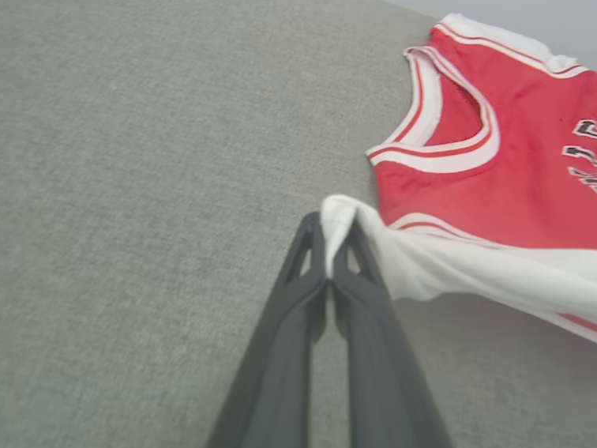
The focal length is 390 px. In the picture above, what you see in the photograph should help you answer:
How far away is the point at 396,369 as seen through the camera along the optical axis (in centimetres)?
6.3

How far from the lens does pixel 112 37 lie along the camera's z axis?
0.273 meters

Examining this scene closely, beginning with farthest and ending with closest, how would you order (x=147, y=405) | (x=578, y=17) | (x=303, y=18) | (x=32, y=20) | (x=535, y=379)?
(x=578, y=17), (x=303, y=18), (x=32, y=20), (x=535, y=379), (x=147, y=405)

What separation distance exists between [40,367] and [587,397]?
9.96 inches

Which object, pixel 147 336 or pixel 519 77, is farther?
pixel 519 77

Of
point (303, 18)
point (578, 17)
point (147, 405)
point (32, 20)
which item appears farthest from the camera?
point (578, 17)

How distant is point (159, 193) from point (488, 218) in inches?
7.30

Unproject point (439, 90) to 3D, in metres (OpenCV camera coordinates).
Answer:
(0.112, -0.108, 0.293)

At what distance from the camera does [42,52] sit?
0.843 ft

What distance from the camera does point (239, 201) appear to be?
21.3cm

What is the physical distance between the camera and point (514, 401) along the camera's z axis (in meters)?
0.184

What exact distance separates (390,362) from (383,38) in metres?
0.339

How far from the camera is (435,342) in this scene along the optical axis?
0.192 meters

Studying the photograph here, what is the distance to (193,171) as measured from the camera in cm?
21.9

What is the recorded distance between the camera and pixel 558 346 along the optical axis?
199 millimetres

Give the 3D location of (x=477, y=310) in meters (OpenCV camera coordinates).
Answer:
(0.096, 0.046, 0.202)

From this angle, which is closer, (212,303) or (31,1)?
(212,303)

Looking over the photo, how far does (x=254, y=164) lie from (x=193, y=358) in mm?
106

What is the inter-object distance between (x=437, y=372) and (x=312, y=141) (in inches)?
5.84

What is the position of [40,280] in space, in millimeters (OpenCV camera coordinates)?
(-111, 24, 183)

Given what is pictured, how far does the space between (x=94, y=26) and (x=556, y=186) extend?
340mm

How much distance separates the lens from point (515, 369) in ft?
0.628

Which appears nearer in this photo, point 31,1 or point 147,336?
point 147,336
